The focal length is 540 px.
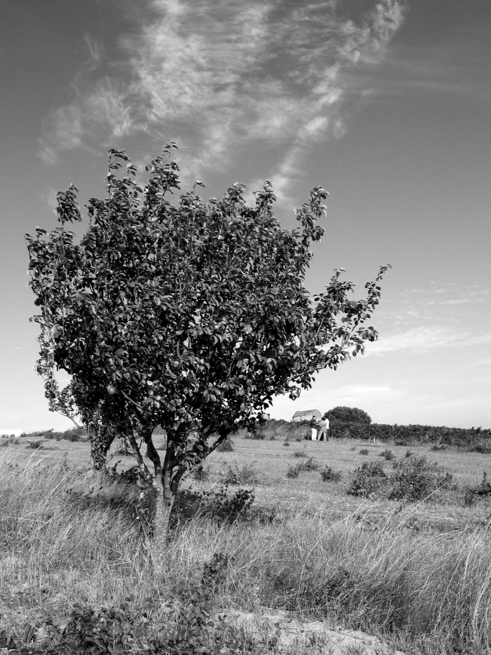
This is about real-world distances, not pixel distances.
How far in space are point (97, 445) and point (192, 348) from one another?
366 inches

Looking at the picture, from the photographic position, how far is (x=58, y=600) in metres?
6.22

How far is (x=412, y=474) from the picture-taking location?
17094 millimetres

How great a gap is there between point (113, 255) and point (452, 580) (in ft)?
20.0

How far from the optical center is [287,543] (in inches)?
305

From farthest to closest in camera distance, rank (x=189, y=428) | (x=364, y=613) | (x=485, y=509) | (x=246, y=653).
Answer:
(x=485, y=509), (x=189, y=428), (x=364, y=613), (x=246, y=653)

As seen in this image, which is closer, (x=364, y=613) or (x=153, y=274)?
(x=364, y=613)

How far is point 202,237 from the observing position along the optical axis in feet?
26.2

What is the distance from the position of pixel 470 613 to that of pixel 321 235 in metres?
5.55

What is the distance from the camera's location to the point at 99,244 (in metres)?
8.14

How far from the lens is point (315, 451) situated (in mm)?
36500

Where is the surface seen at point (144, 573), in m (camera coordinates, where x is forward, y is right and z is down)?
(6.90, -1.30, 3.15)

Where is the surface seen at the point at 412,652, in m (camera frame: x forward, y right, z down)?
(5.39, 1.67, 3.25)

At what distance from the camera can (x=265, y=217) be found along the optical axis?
848cm

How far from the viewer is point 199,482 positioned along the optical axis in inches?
674

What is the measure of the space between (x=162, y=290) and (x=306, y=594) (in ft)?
14.1

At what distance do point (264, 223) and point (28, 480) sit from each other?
6805mm

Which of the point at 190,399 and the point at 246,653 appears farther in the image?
the point at 190,399

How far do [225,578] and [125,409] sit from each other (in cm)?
276

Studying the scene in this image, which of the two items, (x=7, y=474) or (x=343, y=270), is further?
(x=7, y=474)

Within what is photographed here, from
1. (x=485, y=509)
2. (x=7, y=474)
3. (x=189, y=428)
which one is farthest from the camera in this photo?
(x=485, y=509)

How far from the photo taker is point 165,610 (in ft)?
19.8

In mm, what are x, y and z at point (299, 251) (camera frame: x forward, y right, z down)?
(8766, 874, -1242)
